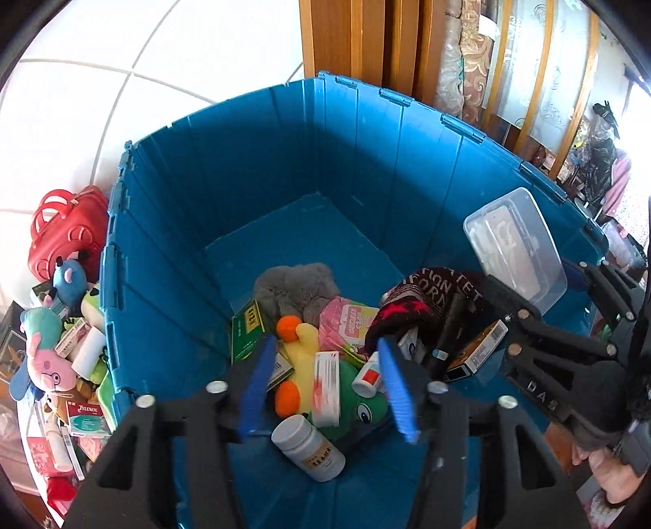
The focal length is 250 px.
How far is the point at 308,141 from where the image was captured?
1.630ft

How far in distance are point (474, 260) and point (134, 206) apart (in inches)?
16.98

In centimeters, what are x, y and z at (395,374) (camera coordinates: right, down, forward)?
(2.8, 3.9, 9.0)

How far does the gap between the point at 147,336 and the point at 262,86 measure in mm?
688

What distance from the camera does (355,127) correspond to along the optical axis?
15.21 inches

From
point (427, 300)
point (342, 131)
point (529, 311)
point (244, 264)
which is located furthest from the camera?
point (244, 264)

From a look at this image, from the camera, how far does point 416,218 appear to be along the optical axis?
0.377 metres

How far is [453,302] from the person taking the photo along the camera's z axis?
0.299 m

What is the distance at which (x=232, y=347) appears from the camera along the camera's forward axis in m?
0.300

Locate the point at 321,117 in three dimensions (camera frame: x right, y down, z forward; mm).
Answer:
(-5, -321, 442)

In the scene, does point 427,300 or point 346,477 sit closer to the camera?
point 346,477

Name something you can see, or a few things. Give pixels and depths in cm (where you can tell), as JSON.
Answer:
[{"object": "green box", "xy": [248, 330], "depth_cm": 31.1}, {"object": "blue bin", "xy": [285, 163], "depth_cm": 50.6}, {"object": "white bottle", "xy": [309, 448], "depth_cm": 20.4}, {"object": "red case", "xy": [69, 232]}, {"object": "grey plush", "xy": [297, 289], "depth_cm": 38.7}, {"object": "Tylenol box", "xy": [84, 413]}]

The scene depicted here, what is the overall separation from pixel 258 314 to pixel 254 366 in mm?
258

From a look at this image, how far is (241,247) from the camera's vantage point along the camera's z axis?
0.522m

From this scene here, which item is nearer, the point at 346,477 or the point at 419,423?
the point at 419,423

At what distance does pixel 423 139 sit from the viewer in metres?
0.287

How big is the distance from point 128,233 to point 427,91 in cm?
92.4

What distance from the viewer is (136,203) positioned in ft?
0.702
